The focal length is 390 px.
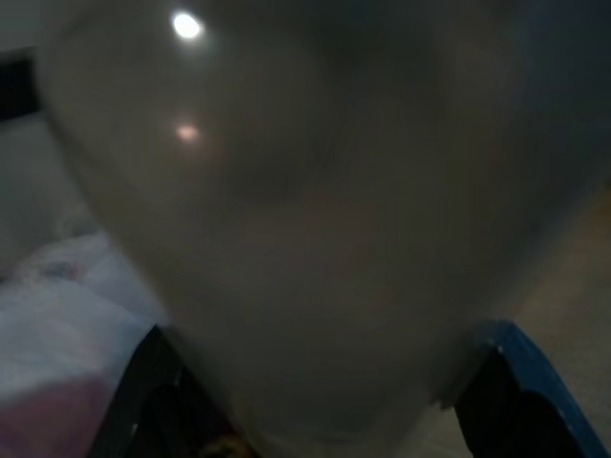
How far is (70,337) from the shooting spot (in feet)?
0.991

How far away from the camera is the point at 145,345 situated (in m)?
0.076

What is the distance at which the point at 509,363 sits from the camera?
0.225ft

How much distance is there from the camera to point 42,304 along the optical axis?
0.330m

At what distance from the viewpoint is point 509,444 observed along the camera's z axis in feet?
0.241

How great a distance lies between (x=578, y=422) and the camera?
7.6 centimetres

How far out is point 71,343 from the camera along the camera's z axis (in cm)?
29.8

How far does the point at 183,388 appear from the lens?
0.233 ft

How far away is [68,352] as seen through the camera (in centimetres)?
29.3
